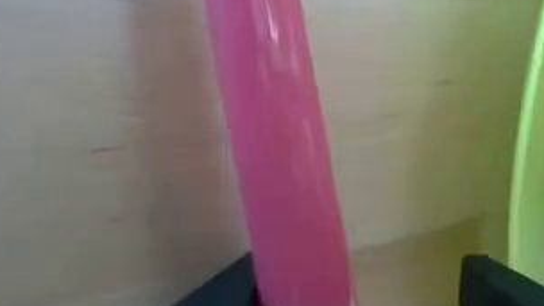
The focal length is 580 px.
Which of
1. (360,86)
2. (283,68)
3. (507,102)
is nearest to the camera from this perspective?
(283,68)

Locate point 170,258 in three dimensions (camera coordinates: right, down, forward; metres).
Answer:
(-0.016, 0.017, 0.094)

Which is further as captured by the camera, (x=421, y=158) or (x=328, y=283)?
(x=421, y=158)

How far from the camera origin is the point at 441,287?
130 millimetres

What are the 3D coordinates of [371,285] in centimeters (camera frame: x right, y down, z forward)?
(2.1, 2.8, 11.8)

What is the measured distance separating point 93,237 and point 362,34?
0.181 feet

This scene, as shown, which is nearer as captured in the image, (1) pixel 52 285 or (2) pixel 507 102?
(1) pixel 52 285

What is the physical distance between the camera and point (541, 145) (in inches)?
4.83

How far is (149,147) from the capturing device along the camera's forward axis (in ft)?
0.29

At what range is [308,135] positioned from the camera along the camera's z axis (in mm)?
82

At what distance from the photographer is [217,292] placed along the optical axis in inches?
3.39

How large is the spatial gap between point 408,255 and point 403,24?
0.160 feet

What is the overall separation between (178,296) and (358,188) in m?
0.04

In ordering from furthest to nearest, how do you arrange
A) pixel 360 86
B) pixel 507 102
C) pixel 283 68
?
pixel 507 102, pixel 360 86, pixel 283 68

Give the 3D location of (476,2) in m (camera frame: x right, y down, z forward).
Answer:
(0.041, -0.030, 0.113)

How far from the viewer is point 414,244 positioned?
0.12 metres

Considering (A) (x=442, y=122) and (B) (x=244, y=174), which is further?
(A) (x=442, y=122)

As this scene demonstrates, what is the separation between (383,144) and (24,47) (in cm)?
6.4

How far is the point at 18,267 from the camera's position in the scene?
8.3 centimetres

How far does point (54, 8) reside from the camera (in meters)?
0.08

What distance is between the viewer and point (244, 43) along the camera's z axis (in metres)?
0.08

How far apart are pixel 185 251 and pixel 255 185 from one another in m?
0.02
